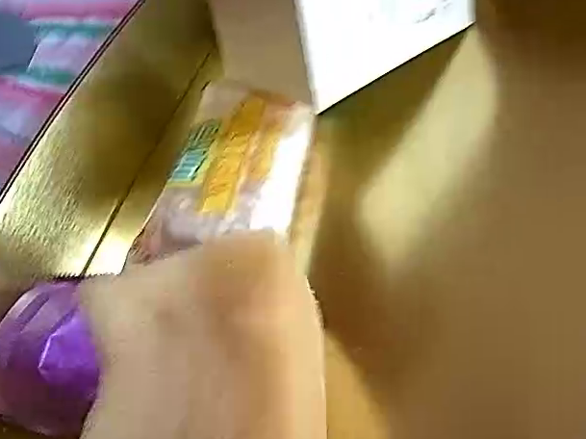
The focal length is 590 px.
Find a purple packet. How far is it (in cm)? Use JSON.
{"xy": [47, 361], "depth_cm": 17.2}
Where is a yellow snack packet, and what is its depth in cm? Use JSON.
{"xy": [235, 168], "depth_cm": 19.8}
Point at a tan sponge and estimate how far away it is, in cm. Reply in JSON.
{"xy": [216, 428], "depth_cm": 12.3}
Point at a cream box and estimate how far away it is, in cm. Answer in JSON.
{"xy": [350, 5], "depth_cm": 17.9}
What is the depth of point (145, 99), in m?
0.26
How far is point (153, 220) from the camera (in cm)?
20.1
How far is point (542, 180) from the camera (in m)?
0.17
